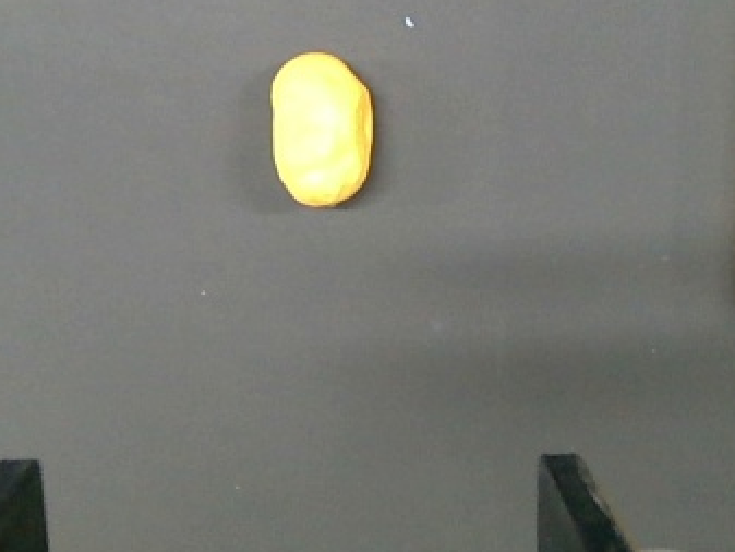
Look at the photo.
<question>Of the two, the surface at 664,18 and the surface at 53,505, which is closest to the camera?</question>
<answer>the surface at 664,18</answer>
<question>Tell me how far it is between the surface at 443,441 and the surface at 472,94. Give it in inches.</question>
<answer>9.5 in</answer>
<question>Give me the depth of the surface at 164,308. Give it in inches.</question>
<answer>22.9 in</answer>
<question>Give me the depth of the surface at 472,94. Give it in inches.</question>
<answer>21.3 in</answer>
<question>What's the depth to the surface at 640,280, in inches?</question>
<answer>22.5 in</answer>
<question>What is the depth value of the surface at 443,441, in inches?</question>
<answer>23.9 in</answer>
